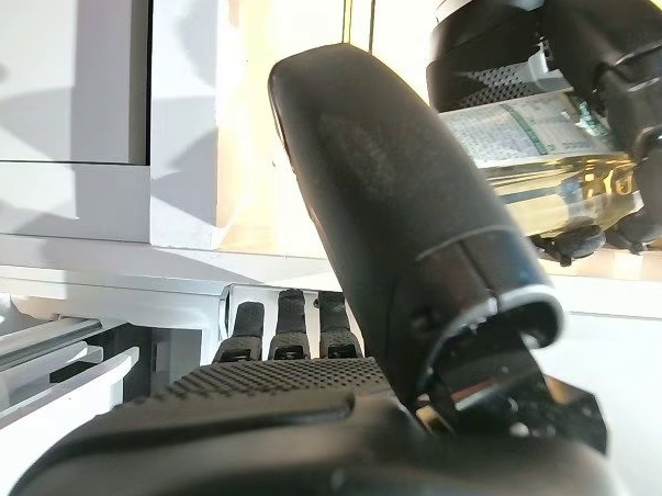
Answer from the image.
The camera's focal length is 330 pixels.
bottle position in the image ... [535, 144]
